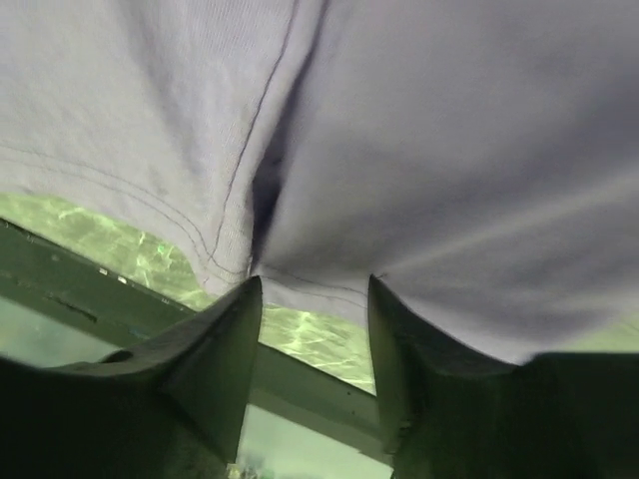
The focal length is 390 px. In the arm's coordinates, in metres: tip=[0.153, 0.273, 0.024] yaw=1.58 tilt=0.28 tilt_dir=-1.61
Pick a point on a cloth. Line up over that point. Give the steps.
Cloth: pixel (442, 149)
Where the gripper would land: (321, 265)
Gap right in the image ≈ 0.035 m
Gap up in the image ≈ 0.060 m
Image right, in the arm's axes = (cos(yaw), sin(yaw)) = (cos(1.58), sin(1.58)) = (-0.009, 1.000)
Image up, in the arm's axes = (-sin(yaw), cos(yaw)) = (-1.000, -0.009)
Move = gap right × image right + gap up × image up = 0.035 × (-0.009, 1.000) + 0.060 × (-1.000, -0.009) = (-0.060, 0.034) m
New position = tip + move = (0.153, 0.273) + (-0.060, 0.034) = (0.093, 0.307) m
Length of the move = √((-0.060)² + 0.034²) = 0.069 m
Lined up before moving (within 0.02 m)? 0.069 ≥ 0.02, so no
